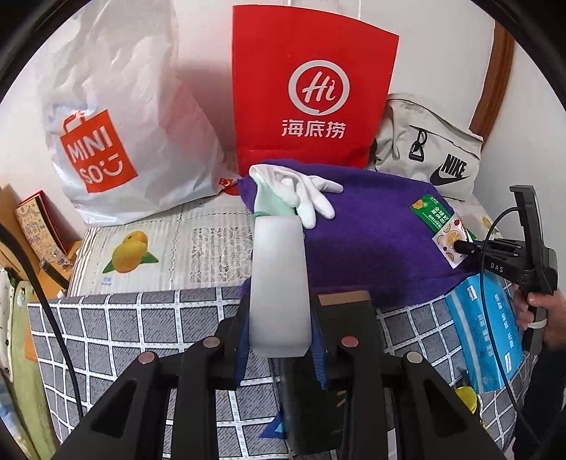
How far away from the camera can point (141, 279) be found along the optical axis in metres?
0.219

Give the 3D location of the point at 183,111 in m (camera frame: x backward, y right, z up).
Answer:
(-0.191, -0.107, 0.150)

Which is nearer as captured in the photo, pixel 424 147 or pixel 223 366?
pixel 223 366

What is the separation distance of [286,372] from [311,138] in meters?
0.300

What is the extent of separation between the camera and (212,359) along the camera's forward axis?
72mm

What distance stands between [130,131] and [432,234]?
433 mm

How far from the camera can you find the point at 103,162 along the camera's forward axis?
0.531 ft

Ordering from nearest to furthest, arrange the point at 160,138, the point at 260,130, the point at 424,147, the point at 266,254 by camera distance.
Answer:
the point at 266,254 → the point at 160,138 → the point at 260,130 → the point at 424,147

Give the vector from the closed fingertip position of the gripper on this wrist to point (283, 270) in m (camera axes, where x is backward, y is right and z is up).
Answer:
(0.018, 0.002, 0.022)

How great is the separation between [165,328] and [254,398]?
10.6 cm

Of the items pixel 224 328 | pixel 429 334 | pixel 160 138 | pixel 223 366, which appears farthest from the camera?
pixel 429 334

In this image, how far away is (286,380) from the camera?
0.127 meters

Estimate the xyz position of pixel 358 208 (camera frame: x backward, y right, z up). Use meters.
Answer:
(-0.312, 0.119, 0.056)

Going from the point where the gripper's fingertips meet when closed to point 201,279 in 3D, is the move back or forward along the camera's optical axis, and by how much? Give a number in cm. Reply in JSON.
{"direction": "forward", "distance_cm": 9.8}

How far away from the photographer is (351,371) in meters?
0.068

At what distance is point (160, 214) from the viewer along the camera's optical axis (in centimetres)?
28.0

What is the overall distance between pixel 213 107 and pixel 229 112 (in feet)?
0.103

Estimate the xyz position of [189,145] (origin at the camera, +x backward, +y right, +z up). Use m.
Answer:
(-0.221, -0.106, 0.118)

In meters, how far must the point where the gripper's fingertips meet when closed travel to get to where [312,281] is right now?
0.105

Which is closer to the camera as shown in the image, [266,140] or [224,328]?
[224,328]

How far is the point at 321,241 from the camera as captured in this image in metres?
0.266

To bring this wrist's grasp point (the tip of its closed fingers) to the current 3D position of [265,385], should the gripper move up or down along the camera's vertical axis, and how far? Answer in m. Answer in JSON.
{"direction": "down", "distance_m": 0.091}

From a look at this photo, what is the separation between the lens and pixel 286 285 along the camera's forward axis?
0.107 meters

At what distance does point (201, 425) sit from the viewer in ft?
0.136

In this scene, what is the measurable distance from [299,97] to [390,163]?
8.68 inches

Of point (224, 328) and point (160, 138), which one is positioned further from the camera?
point (160, 138)

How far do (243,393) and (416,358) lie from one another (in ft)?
0.515
